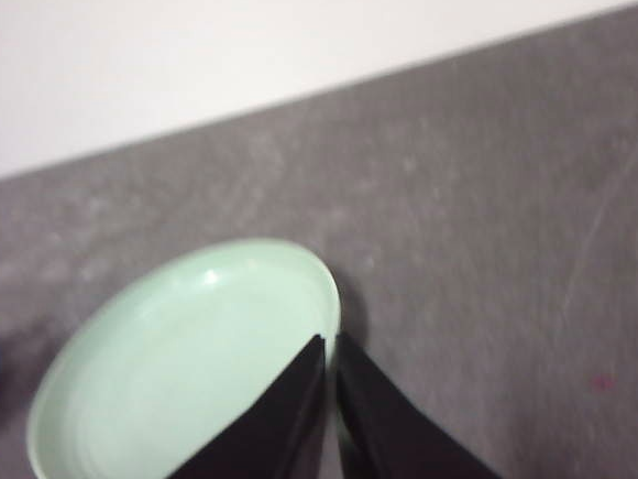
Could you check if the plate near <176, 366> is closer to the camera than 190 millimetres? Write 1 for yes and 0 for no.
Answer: 0
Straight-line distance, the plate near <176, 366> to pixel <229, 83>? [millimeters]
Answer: 486 millimetres
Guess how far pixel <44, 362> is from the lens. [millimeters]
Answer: 391 millimetres
